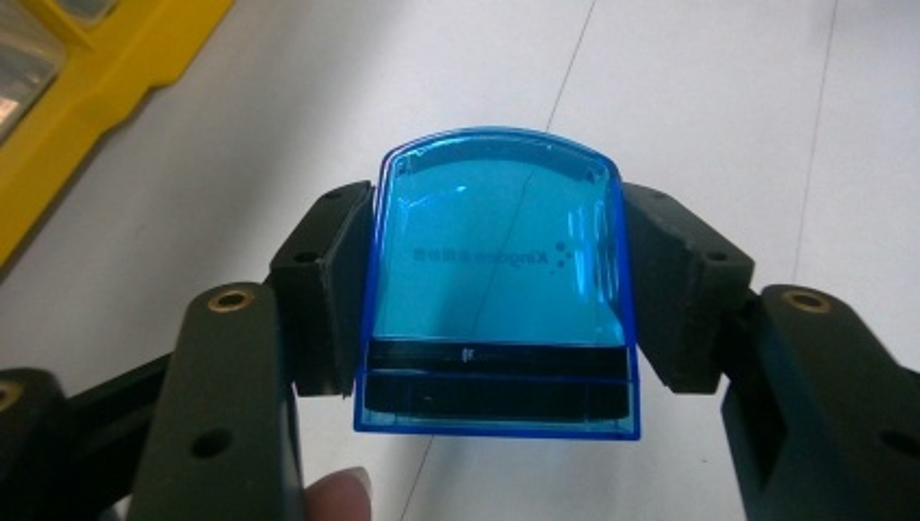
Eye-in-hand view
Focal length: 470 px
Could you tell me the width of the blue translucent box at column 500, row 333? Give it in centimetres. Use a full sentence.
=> Edge to edge, the blue translucent box at column 500, row 333 spans 5.2 cm.
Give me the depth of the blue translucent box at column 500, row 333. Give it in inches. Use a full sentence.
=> From the lens, the blue translucent box at column 500, row 333 is about 3.6 in away.
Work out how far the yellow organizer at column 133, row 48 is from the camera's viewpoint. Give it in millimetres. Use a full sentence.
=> The yellow organizer at column 133, row 48 is at a depth of 163 mm.
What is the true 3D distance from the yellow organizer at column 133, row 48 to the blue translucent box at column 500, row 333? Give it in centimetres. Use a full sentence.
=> Between the yellow organizer at column 133, row 48 and the blue translucent box at column 500, row 333, the distance is 16.7 cm.
